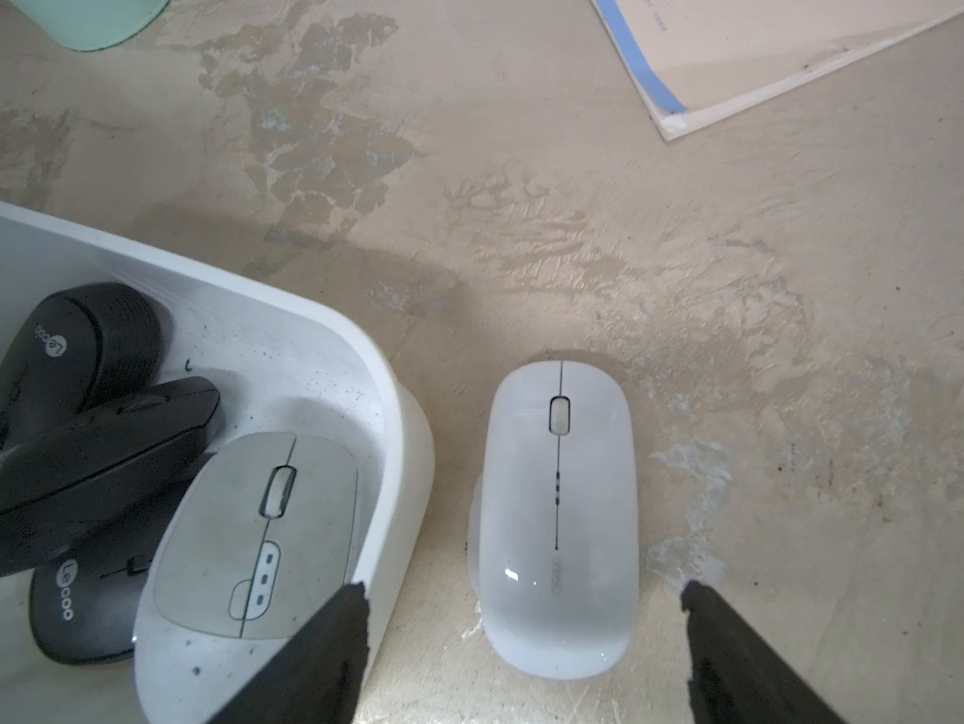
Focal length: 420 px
Question: How far do I need to slide sideways to line up with the ribbed black mouse located at <58, 487>? Reply in plain English.
Answer: The side offset from the fingertips to the ribbed black mouse located at <58, 487> works out to 172 mm to the left.

Question: How far must you still advance to be level with the white mouse located at <551, 542>? Reply in plain English.
Answer: Counting only the direction the gripper points, the white mouse located at <551, 542> is ahead of the jaw tips by 44 mm.

Question: how far forward must the claw go to be level with the ribbed black mouse located at <58, 487>
Reply in plain English.
Answer: The along-axis distance from the fingertips to the ribbed black mouse located at <58, 487> works out to 56 mm.

